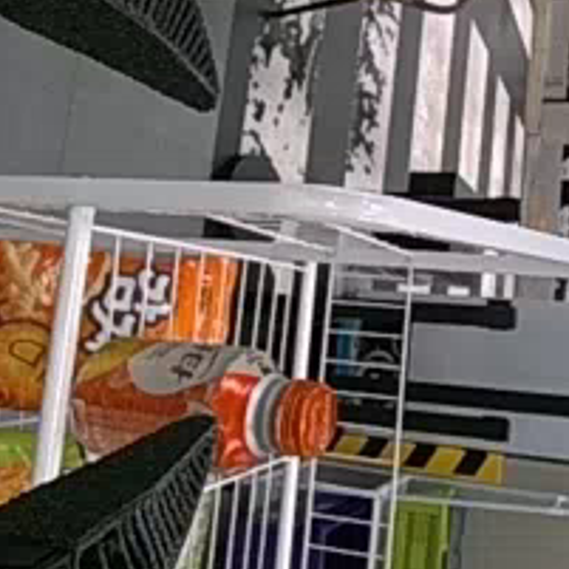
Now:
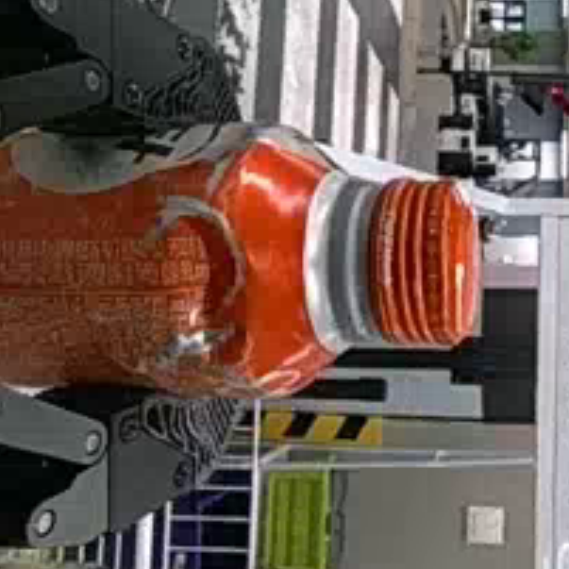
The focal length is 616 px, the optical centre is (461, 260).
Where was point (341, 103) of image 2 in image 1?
[468, 134]
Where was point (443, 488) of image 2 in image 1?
[563, 537]
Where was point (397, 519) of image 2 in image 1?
[513, 563]
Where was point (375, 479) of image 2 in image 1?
[492, 520]
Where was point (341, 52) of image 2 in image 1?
[470, 86]
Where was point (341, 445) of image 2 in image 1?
[460, 480]
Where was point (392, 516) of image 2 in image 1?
[508, 559]
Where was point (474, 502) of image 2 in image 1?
out of view
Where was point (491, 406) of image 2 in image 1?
out of view
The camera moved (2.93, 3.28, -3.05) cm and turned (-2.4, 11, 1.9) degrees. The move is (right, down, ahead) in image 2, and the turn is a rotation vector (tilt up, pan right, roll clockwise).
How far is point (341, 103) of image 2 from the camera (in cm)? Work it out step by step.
Match in image 1: (468, 134)
Lens distortion: small
With the camera's turn undone = (468, 134) rotated by (2.4, -11, -1.9) degrees = (343, 106)
Shift in y = 106 - 103 = 3 px, too small to triangulate
Depth ~ 448.0 cm
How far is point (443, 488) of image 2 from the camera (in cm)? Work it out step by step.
Match in image 1: (563, 537)
Lens distortion: small
With the camera's turn undone = (563, 537) rotated by (2.4, -11, -1.9) degrees = (451, 501)
Shift in y = 501 - 488 = 13 px
Pixels from centre = 501 - 260 = 241 px
Depth = (focal length * move down - pixels from centre * move ahead) / shift = (616 * 3.28 - 241 * (-3.05)) / 13 = (2020.48 - (-735.05)) / 13 = 2755.53 / 13 = 212.0 cm
